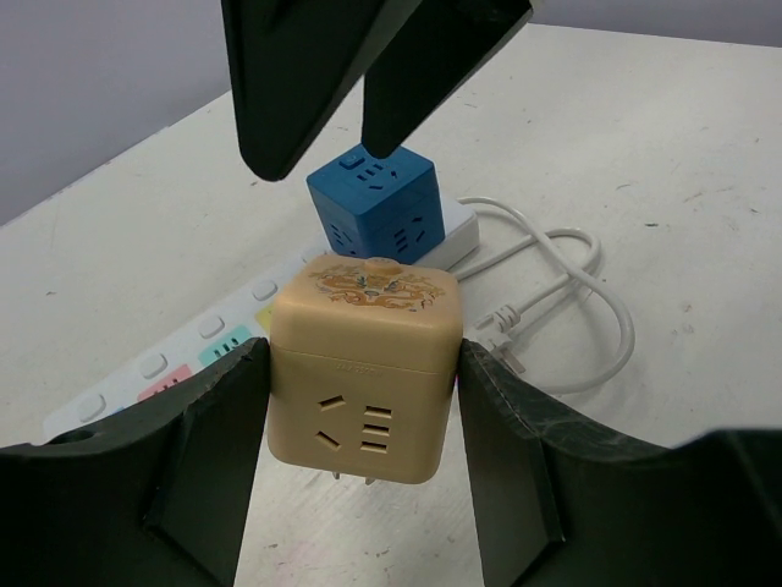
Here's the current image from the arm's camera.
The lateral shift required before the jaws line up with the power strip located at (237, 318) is 89 millimetres to the left.
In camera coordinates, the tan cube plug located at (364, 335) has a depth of 134 millimetres.
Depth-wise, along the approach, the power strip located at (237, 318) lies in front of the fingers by 105 millimetres.
